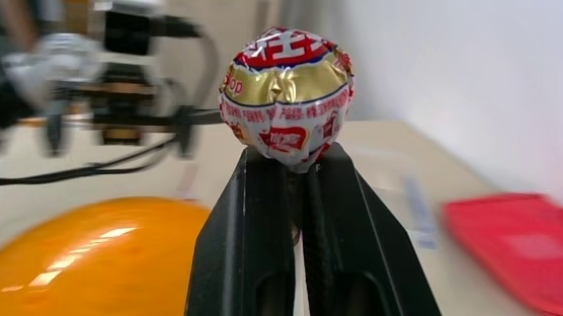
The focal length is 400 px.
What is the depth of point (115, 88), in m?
0.299
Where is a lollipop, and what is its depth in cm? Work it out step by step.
Location: (288, 98)
Opposite edges: (258, 151), (315, 35)
Span in pixels = sqrt((315 - 258)^2 + (151 - 35)^2) = 129 px
Physical span: about 2.4 cm
Depth = focal length * physical span / span in pixels = 400 * 2.4 / 129 = 7.4 cm
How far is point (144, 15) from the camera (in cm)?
29.8
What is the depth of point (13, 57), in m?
0.351
